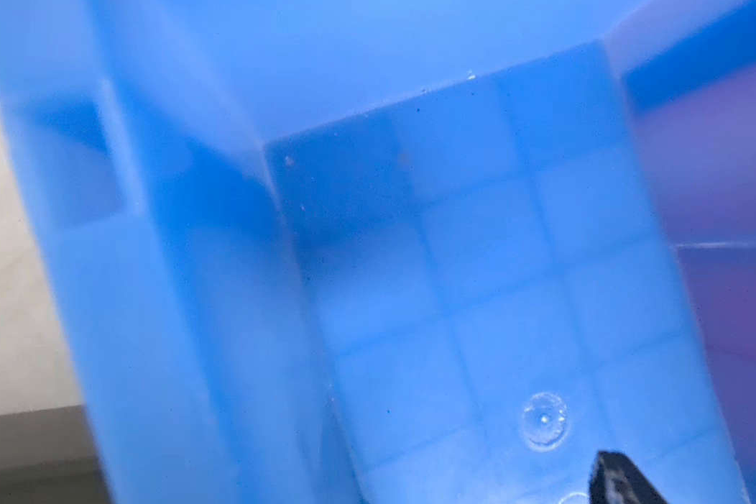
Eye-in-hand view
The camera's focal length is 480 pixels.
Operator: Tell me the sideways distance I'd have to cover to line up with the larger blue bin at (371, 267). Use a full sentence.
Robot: To be in line with the larger blue bin, the fingertips should slide 0.007 m left.
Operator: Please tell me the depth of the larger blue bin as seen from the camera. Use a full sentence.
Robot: Seen from the camera, the larger blue bin lies at a depth of 0.153 m.
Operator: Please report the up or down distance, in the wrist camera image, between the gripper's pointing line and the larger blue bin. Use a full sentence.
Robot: On the wrist cam picture, the larger blue bin is away from where the fingers aim, vertically, by 0.005 m up.
